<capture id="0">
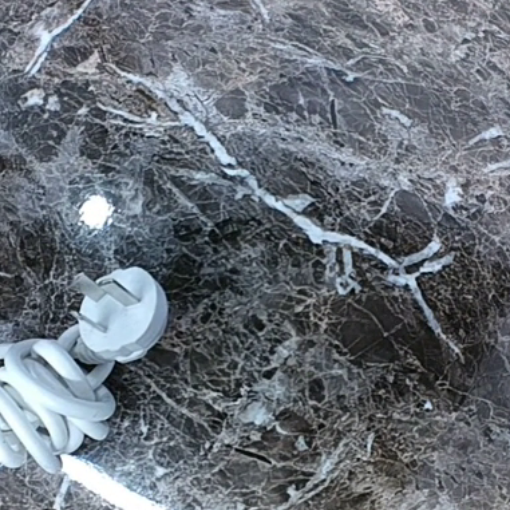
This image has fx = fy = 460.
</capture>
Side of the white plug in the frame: left.
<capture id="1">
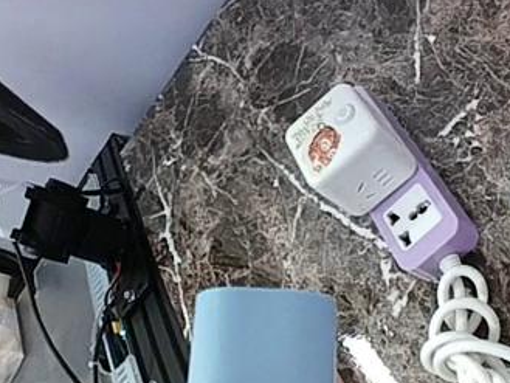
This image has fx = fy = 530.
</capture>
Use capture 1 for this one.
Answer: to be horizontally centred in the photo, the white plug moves left.
